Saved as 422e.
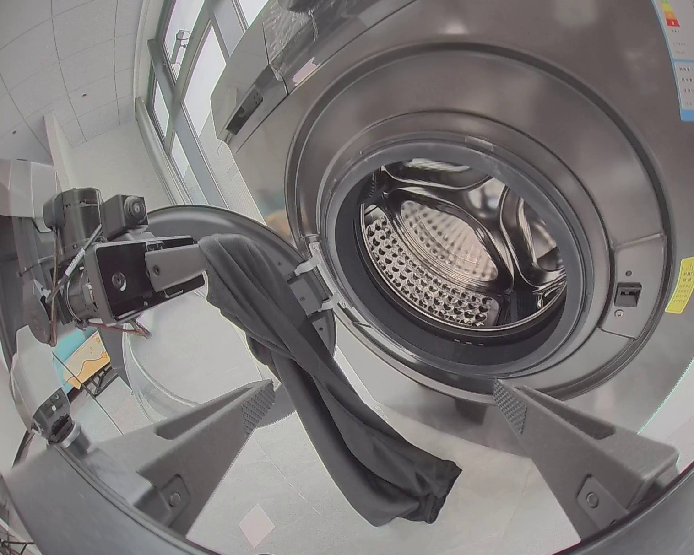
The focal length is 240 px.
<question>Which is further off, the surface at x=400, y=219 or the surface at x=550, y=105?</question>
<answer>surface at x=400, y=219</answer>
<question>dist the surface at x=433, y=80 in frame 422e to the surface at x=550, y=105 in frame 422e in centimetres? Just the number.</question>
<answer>8.4</answer>
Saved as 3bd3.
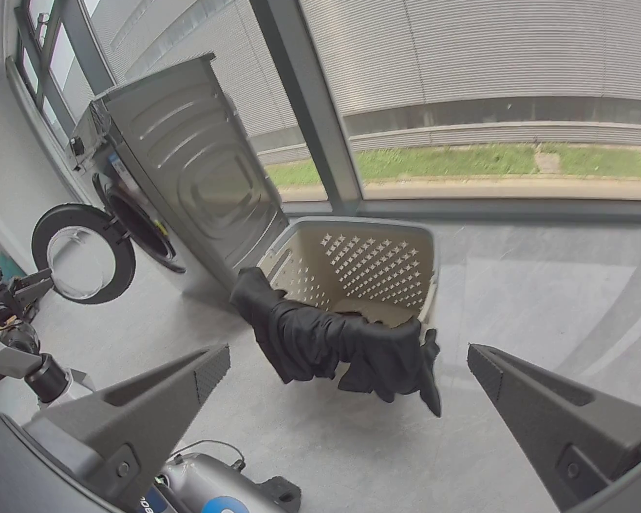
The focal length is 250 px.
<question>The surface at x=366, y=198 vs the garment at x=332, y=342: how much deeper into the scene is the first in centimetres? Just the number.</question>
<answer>68.2</answer>
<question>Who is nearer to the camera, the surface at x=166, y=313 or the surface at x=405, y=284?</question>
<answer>surface at x=405, y=284</answer>
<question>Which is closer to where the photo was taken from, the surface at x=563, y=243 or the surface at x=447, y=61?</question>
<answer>surface at x=447, y=61</answer>
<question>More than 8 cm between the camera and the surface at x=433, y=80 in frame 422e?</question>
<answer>Yes</answer>
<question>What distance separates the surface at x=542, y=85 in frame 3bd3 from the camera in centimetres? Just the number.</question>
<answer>46.2</answer>
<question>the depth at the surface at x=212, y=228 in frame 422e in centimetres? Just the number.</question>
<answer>31.3</answer>
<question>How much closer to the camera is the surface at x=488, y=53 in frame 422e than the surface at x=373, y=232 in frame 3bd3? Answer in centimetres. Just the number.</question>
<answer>47.0</answer>
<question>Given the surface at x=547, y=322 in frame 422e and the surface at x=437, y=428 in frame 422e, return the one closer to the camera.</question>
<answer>surface at x=547, y=322 in frame 422e</answer>
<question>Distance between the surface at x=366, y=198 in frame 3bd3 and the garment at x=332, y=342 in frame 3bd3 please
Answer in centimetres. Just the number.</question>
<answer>81.8</answer>
